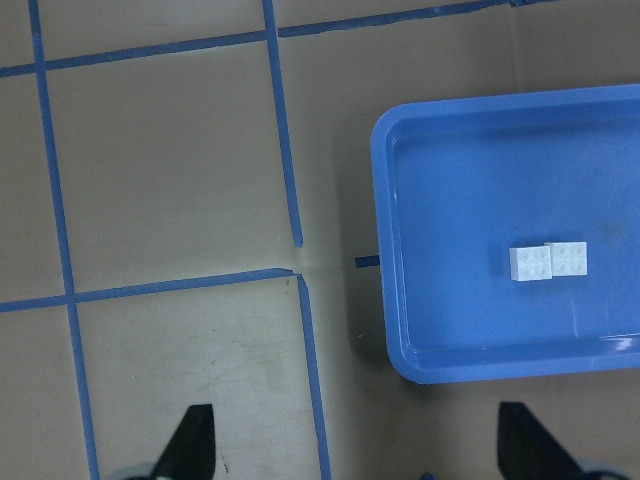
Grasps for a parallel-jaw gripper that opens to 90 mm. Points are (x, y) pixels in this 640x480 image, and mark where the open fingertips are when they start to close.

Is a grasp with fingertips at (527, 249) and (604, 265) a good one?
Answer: No

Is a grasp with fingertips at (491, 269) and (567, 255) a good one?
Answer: No

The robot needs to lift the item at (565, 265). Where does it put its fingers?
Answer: [[541, 232], [547, 286]]

